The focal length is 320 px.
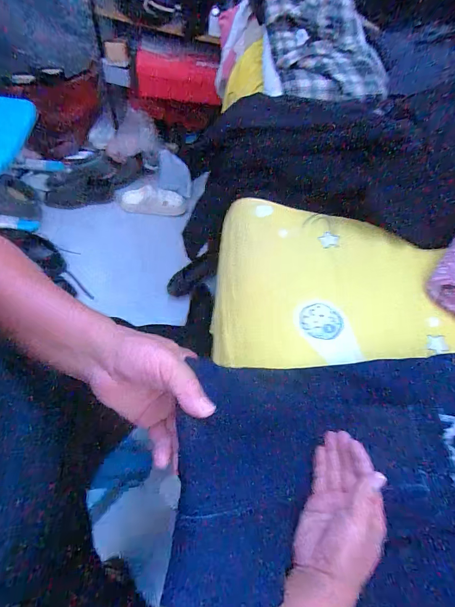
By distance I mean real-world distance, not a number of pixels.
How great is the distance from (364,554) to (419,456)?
5.82 inches

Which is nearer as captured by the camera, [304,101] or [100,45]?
[304,101]

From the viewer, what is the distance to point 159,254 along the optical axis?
144.6cm

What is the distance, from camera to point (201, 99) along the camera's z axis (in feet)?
4.092

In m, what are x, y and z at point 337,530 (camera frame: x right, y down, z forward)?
(0.114, 0.234, 0.342)

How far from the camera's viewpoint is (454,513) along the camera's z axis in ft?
1.263

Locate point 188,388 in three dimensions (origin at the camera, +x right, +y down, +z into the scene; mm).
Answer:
(-35, 74, 292)

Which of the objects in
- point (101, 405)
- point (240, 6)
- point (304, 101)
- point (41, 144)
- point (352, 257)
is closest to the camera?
point (101, 405)

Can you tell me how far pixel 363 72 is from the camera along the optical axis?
71.8cm

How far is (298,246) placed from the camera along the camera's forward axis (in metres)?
0.626

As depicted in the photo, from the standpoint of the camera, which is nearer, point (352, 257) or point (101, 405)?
point (101, 405)

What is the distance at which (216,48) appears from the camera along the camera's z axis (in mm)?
1091

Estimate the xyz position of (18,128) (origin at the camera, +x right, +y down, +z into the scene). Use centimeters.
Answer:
(-72.8, -61.3, 112.1)

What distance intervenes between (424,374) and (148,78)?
1418mm

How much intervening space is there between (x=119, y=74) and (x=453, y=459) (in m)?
1.479

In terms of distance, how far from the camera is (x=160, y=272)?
4.810 feet

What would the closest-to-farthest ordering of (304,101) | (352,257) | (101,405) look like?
1. (101,405)
2. (352,257)
3. (304,101)

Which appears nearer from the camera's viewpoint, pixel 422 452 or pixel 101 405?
pixel 101 405

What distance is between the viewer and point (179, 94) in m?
1.258

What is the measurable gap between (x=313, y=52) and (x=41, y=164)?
112.0 centimetres

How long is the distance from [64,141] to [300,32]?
41.16 inches

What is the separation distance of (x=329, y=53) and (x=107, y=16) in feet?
2.783

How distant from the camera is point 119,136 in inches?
51.71
